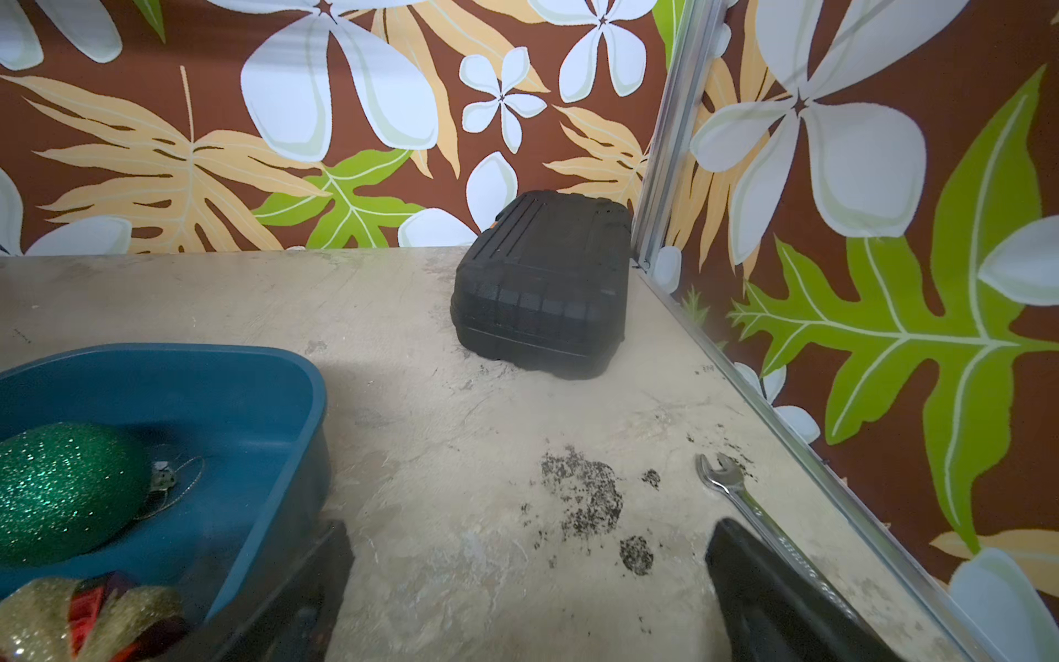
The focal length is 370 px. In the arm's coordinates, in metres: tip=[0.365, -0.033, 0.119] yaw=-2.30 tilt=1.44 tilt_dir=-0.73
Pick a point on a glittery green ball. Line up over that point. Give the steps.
Glittery green ball: at (86, 472)
Where the gripper would land: below the image
Offset right in the image: about -0.196 m
Offset up in the image: about 0.053 m
Image right, in the arm's axes = (cos(yaw), sin(yaw)) = (cos(-2.30), sin(-2.30)) = (-0.666, -0.746)
Image up, in the arm's axes = (-sin(yaw), cos(yaw)) = (0.746, -0.666)
Move = offset right * image right + offset up * image up = -0.196 * (-0.666, -0.746) + 0.053 * (0.746, -0.666) = (0.170, 0.111) m
Target = tip + move = (0.365, -0.033) + (0.170, 0.111) = (0.535, 0.078) m
Distance to move = sqrt(0.170^2 + 0.111^2) = 0.203 m
Lined up before the move (within 0.02 m)? 0.203 >= 0.02, so no
